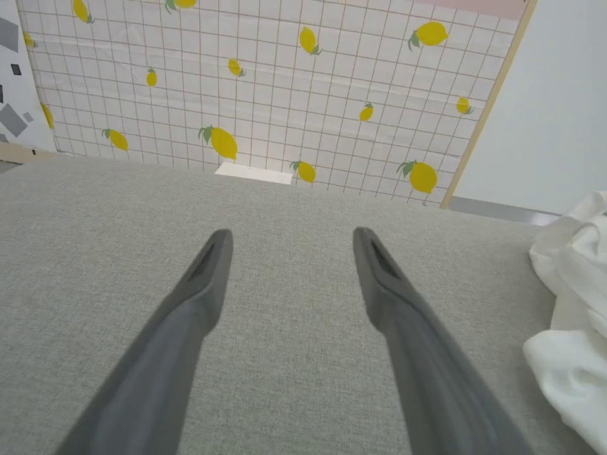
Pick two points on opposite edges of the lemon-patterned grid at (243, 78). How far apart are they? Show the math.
Actual span ≈ 123.8 cm
Endpoints: (33, 48), (482, 112)
Span in the image = √((482 − 33)² + (112 − 48)²) = 454 px
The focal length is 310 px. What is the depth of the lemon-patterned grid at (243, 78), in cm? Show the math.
Depth = focal length × actual span ÷ span in the image = 310 × 123.8 ÷ 454 = 84.5 cm
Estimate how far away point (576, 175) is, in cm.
99.2
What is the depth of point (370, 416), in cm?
18.5
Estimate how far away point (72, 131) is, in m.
1.001
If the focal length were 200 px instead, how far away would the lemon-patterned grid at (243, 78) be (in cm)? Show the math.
Depth = focal length × actual span ÷ span in the image = 200 × 123.8 ÷ 454 = 54.5 cm
